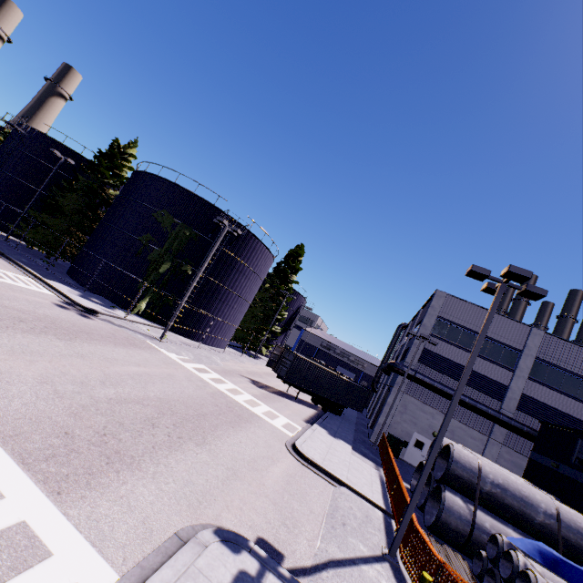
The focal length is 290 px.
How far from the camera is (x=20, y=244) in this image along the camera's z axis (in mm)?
30828

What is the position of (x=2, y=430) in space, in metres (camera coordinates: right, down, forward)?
(-6.29, 3.02, 6.34)

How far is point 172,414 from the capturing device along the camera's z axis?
11.2 metres

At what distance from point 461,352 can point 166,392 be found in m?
24.3

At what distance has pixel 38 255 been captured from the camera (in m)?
30.1

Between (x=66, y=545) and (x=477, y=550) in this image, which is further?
(x=477, y=550)

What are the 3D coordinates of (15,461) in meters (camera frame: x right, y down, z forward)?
(-5.46, 3.36, 5.77)

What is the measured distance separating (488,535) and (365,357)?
2565 inches

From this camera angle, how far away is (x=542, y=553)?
32.5ft

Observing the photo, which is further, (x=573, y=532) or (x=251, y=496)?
(x=573, y=532)

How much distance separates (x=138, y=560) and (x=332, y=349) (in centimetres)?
7147

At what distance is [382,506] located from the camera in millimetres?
12328

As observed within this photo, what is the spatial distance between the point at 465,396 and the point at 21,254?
4009cm

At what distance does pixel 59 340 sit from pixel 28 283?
937cm

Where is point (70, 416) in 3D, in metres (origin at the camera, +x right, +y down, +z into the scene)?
(-6.04, 3.42, 7.96)

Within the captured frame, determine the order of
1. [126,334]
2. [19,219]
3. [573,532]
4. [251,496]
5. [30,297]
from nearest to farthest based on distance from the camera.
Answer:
1. [251,496]
2. [573,532]
3. [30,297]
4. [126,334]
5. [19,219]

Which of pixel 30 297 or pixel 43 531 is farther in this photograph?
pixel 30 297

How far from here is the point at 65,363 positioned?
1072 cm

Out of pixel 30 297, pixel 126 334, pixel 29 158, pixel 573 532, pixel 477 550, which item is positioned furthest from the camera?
pixel 29 158

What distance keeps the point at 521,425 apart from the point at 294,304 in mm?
33820

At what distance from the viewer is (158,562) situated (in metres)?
5.20

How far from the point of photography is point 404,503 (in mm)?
11461

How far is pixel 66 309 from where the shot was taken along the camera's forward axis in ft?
56.9
